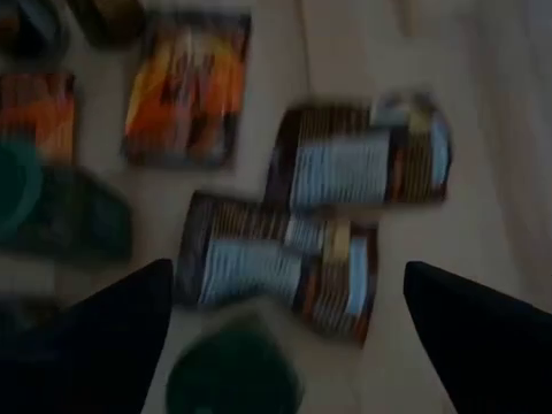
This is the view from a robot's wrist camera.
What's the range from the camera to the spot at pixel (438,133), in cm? 23.8 cm.
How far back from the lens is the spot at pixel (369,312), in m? 0.216 m.
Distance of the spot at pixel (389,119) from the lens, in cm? 23.0 cm.
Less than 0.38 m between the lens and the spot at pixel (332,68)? Yes.
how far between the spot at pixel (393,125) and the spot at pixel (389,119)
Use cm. 0.5 cm.
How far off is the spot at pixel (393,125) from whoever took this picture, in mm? 230 mm.
